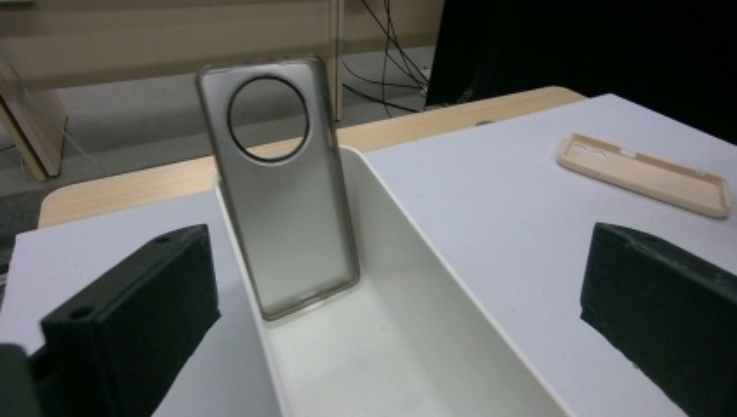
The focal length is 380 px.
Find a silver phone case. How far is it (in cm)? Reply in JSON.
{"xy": [285, 191], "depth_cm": 24.7}
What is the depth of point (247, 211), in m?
0.234
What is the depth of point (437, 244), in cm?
33.2
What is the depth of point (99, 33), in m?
1.273
